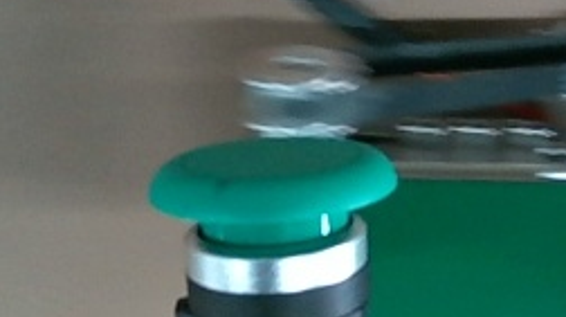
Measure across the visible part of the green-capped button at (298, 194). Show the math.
True size ≈ 3.7 cm
Opposite edges: (151, 194), (387, 194)
Size in the image = 387 - 151 = 236 px
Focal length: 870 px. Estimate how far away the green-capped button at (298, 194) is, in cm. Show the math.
Depth = focal length · true size / size in the image = 870 · 3.7 / 236 = 13.6 cm
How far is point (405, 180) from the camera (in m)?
0.238
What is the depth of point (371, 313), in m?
0.259
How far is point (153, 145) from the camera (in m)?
0.310
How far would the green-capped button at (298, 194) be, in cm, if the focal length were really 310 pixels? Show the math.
Depth = focal length · true size / size in the image = 310 · 3.7 / 236 = 4.9 cm
